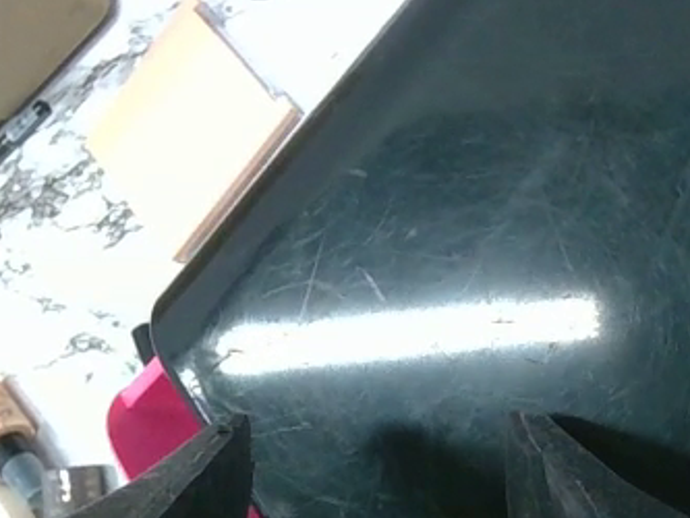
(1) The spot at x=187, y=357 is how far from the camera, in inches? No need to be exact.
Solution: 8 in
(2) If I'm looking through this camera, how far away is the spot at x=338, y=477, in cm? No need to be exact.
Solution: 18 cm
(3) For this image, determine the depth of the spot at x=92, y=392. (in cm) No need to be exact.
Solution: 47 cm
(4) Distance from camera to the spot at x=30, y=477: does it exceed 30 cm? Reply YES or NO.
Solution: YES
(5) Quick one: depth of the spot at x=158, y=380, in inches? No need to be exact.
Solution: 9 in
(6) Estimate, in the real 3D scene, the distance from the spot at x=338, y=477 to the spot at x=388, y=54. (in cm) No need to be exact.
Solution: 10 cm
